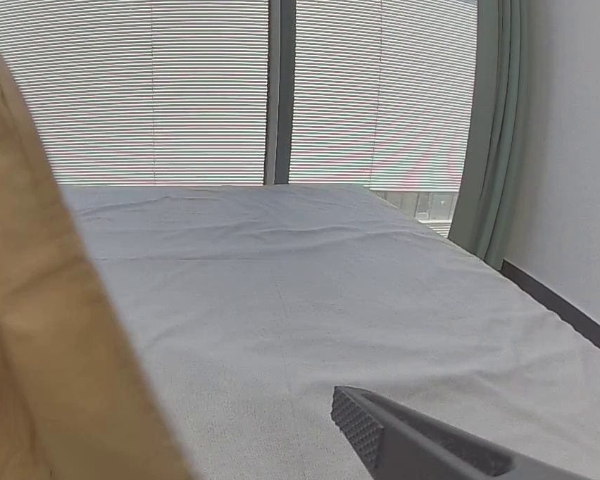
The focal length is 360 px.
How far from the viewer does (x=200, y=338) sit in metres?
0.537

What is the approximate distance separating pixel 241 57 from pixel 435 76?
0.869 metres

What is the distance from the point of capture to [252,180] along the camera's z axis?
1609 mm

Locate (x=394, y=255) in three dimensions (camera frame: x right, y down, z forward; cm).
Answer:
(23.4, 3.8, 94.7)

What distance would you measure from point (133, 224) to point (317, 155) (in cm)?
87.9

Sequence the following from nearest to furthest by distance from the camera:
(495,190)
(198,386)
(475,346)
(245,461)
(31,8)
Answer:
(245,461) < (198,386) < (475,346) < (31,8) < (495,190)

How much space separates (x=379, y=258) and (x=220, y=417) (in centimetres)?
60.2

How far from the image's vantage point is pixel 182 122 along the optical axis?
1399 millimetres

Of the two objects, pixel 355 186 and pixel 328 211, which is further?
pixel 355 186

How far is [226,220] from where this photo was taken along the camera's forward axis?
104.0cm

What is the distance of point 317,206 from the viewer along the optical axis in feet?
4.146

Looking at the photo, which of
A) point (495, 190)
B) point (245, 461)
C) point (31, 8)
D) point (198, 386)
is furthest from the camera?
point (495, 190)

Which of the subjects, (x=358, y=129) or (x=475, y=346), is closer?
(x=475, y=346)

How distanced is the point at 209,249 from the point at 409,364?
499 mm

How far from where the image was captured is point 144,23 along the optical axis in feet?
3.929

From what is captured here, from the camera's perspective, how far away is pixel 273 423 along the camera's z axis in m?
0.414

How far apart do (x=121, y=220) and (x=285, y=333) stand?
0.627 m

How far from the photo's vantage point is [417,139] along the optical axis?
1671 millimetres

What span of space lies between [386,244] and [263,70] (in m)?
0.917

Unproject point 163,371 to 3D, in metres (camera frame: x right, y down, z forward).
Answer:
(-0.173, 0.181, 0.454)

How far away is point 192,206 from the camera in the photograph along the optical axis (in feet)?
3.700

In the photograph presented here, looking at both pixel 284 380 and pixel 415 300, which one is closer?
pixel 284 380

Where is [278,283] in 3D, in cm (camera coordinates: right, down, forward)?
(-4.1, 8.6, 74.0)
